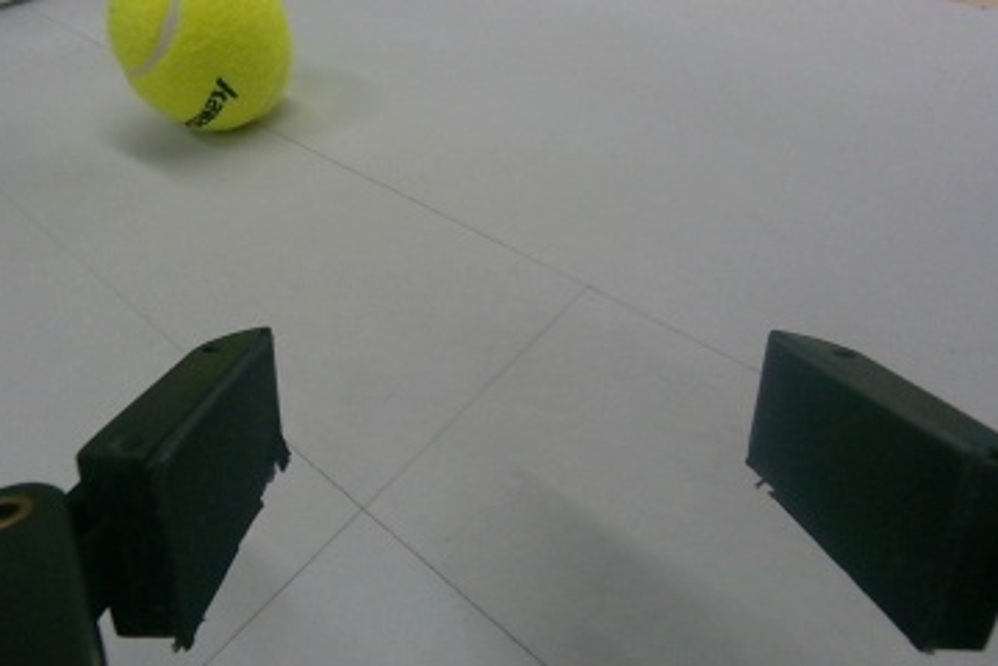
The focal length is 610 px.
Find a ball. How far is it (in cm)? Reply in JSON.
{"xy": [200, 56], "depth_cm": 21.4}
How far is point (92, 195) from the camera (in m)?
0.225
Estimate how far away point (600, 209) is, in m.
0.207
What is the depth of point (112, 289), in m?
0.189
